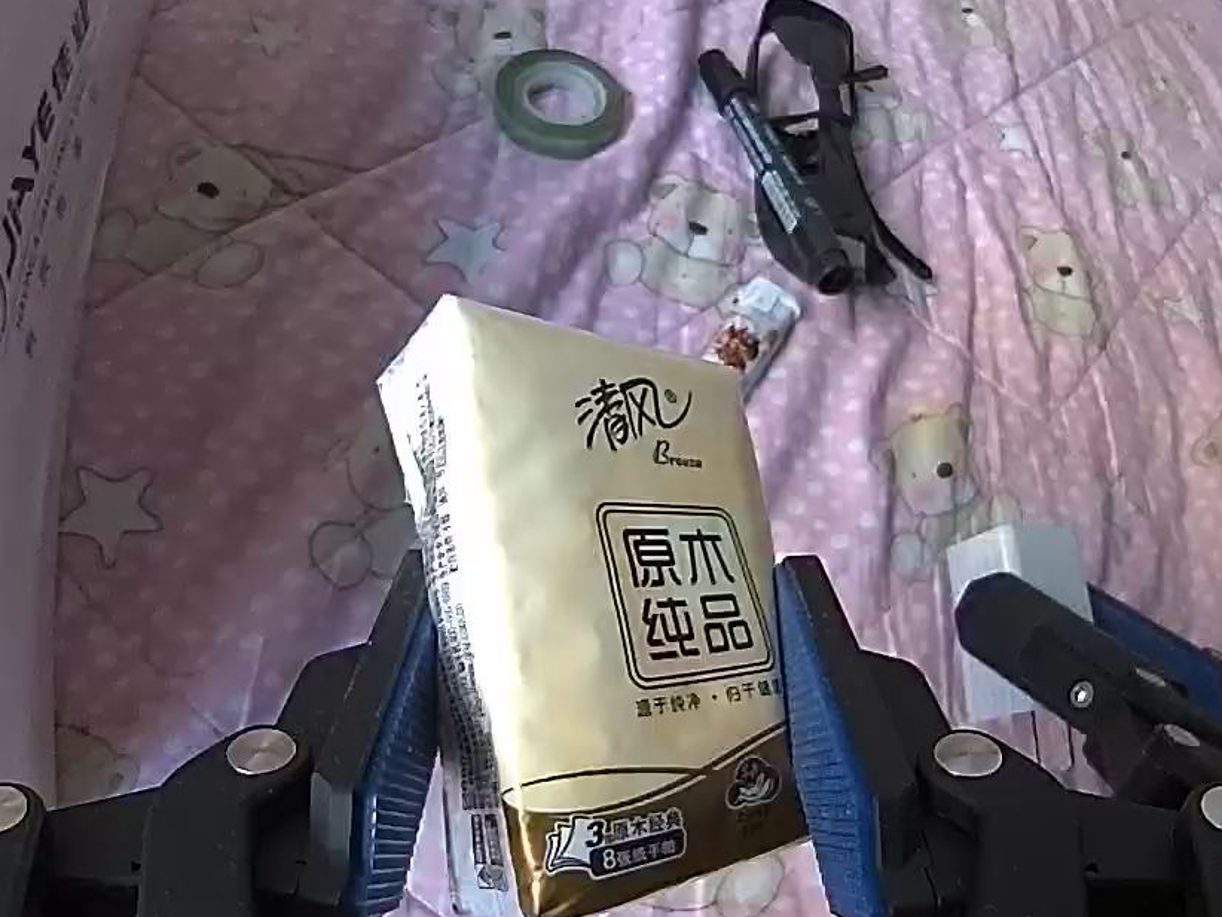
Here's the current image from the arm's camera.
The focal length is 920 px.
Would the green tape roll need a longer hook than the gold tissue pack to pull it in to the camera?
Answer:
yes
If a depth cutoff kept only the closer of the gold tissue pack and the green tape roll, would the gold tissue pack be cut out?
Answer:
no
